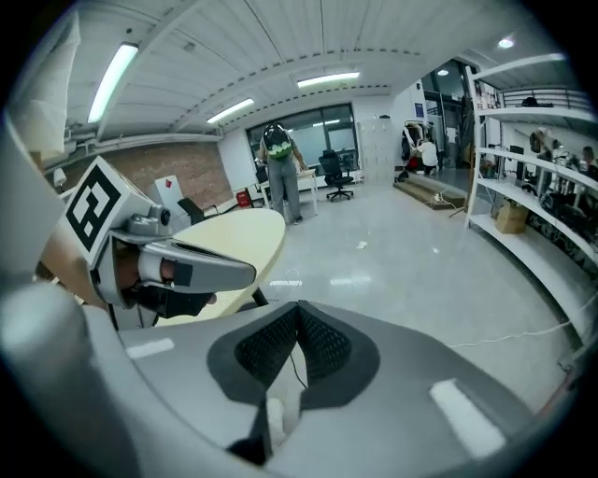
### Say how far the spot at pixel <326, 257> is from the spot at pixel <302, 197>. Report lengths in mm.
around 2900mm

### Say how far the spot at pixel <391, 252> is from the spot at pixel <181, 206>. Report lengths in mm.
around 3417mm

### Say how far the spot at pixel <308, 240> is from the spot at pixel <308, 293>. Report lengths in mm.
around 858mm

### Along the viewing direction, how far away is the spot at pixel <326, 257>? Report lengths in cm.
around 147.9cm

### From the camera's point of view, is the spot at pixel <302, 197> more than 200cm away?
yes

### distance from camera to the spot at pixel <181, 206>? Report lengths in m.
around 2.246m

